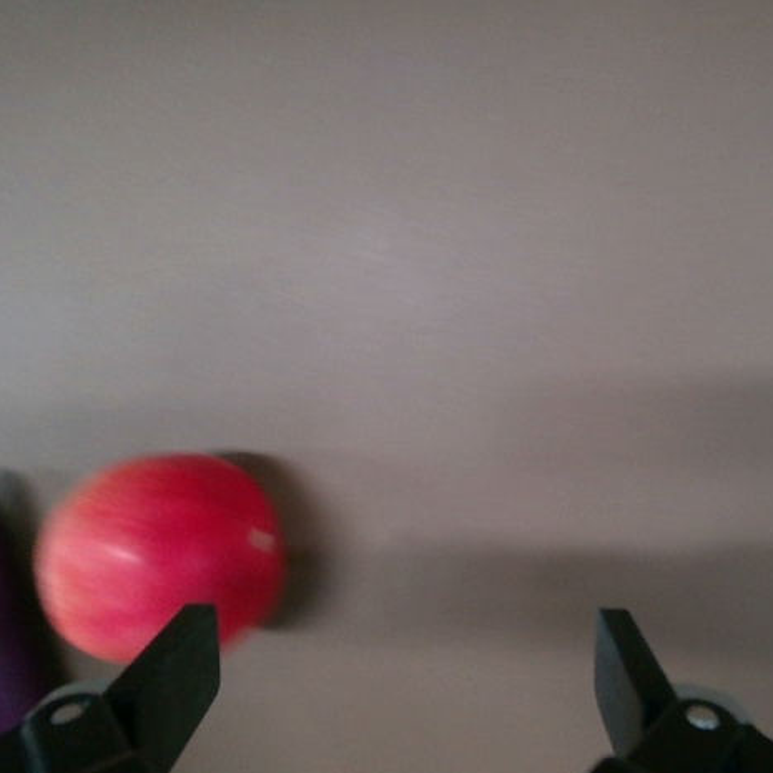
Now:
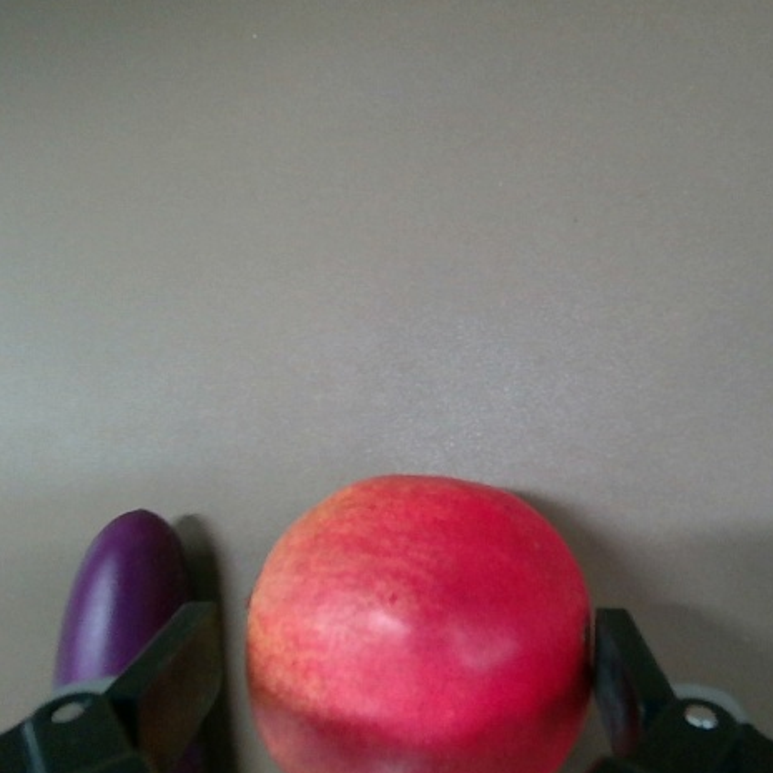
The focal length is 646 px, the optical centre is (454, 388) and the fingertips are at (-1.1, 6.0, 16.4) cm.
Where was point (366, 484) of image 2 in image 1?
[109, 471]
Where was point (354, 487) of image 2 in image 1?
[101, 474]
